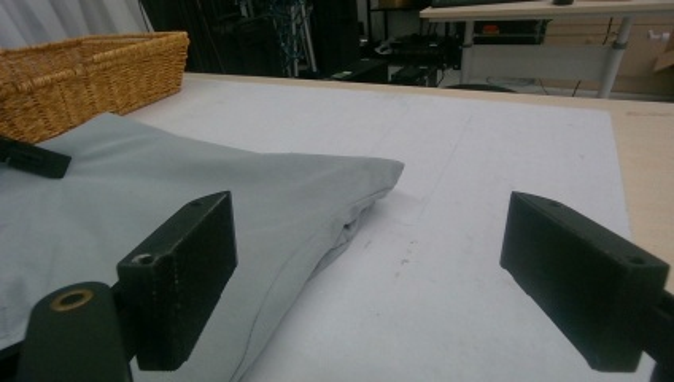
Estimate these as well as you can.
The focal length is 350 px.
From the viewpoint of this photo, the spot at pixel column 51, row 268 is 9.2 in away.
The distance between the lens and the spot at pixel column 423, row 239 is 8.8 in.
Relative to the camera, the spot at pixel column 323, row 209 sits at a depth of 10.3 in.
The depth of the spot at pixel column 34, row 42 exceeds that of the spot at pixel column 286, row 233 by 48.1 in.
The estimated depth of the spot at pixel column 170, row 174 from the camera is 12.6 in.
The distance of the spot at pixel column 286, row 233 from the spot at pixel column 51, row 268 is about 6.4 in.
